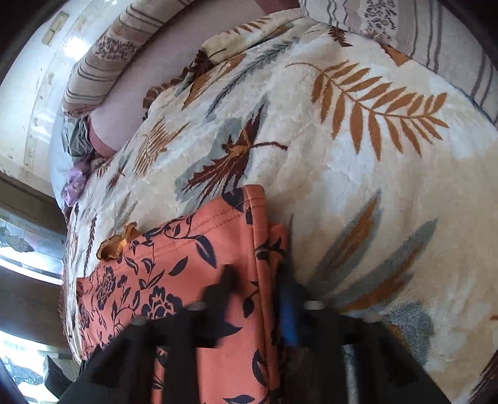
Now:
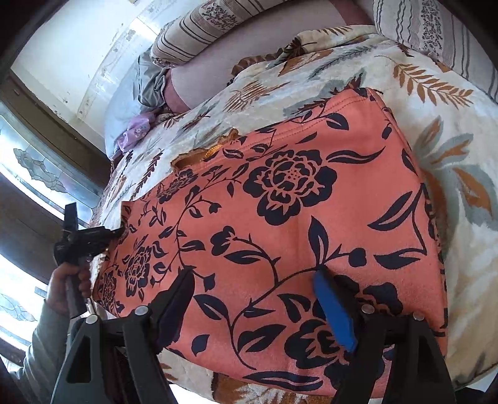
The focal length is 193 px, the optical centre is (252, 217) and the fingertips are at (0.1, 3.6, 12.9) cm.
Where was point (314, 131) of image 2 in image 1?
[186, 255]
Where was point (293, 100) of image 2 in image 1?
[184, 163]
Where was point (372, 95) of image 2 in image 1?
[251, 207]
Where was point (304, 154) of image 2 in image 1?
[172, 301]
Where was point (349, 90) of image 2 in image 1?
[217, 201]
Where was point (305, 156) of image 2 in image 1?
[172, 304]
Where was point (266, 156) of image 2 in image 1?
[149, 289]
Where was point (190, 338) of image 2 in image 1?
out of view
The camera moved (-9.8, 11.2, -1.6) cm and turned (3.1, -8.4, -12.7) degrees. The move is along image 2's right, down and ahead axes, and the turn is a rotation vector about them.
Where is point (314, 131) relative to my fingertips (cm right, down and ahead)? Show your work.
Same point in image 1: (186, 255)
Lens distortion: too large to triangulate
Depth ≈ 16.1 cm
Right of the camera ≈ 5.8 cm
Down from the camera ≈ -8.1 cm
From the fingertips = (right, down, depth) − fingertips = (5.8, -8.1, 16.1) − (0.1, 3.6, 12.9) = (5.7, -11.7, 3.2) cm
Between the fingers? no
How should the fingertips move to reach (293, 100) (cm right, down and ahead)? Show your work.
Same point in image 1: (184, 163)
Lens distortion: too large to triangulate
Depth ≈ 25.1 cm
Right of the camera ≈ 6.3 cm
Down from the camera ≈ -18.0 cm
From the fingertips = (right, down, depth) − fingertips = (6.3, -18.0, 25.1) − (0.1, 3.6, 12.9) = (6.2, -21.6, 12.2) cm
Between the fingers? no
